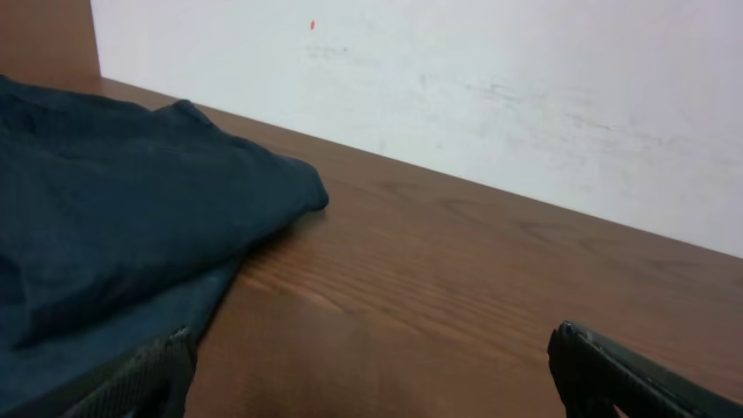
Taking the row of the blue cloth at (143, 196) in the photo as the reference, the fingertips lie below it.
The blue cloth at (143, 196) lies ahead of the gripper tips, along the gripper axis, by 6.0 in.
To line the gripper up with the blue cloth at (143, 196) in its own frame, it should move 5.9 in left and 1.1 in down.
